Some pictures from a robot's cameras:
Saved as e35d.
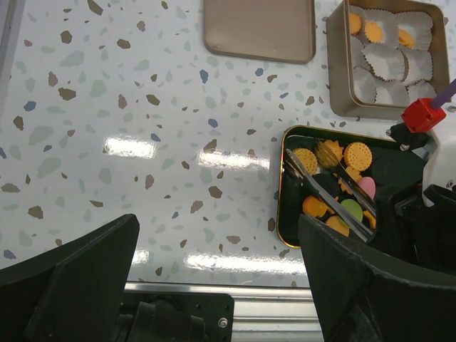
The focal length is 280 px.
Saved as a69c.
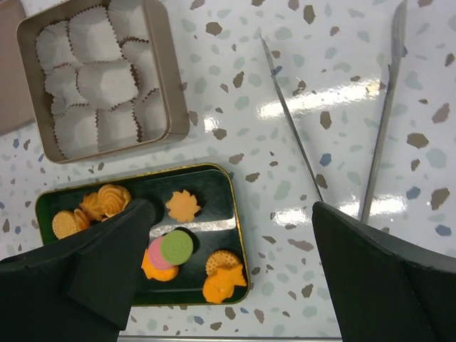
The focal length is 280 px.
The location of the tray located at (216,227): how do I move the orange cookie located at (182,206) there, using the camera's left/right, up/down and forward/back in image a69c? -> 1.7 inches to the right, 1.1 inches down, 0.3 inches forward
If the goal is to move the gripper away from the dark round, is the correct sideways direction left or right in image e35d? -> Left
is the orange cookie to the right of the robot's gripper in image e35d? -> Yep
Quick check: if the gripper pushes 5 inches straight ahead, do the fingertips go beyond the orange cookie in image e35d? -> Nope
